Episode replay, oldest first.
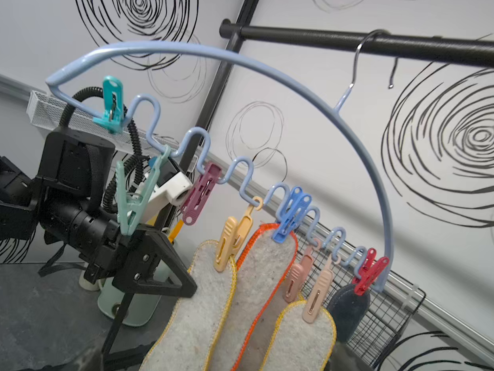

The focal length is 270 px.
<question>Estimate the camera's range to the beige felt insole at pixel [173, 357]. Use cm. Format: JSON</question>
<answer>{"result_cm": 25.4}</answer>
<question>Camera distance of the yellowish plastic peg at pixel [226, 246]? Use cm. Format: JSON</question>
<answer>{"result_cm": 26.3}</answer>
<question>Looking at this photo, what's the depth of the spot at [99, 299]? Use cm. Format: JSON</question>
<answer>{"result_cm": 59.6}</answer>
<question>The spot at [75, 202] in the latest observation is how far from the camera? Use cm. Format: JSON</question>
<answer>{"result_cm": 28.4}</answer>
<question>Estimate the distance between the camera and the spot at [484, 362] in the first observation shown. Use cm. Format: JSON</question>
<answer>{"result_cm": 46.5}</answer>
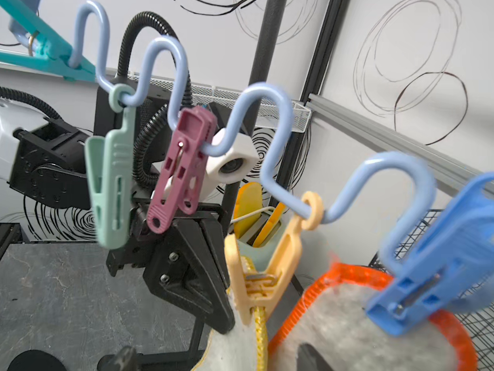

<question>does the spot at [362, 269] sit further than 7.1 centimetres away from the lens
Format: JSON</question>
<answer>{"result": true}</answer>
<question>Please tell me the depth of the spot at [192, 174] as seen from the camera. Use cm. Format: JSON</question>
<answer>{"result_cm": 11.3}</answer>
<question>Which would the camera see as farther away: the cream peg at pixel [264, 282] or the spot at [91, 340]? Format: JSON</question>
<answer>{"result": "spot at [91, 340]"}</answer>
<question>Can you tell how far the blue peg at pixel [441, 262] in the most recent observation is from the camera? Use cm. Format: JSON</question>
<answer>{"result_cm": 8.4}</answer>
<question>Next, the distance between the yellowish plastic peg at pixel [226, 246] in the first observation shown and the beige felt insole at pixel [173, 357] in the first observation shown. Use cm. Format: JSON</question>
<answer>{"result_cm": 11.9}</answer>
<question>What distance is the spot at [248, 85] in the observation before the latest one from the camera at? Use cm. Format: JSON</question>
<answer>{"result_cm": 85.2}</answer>
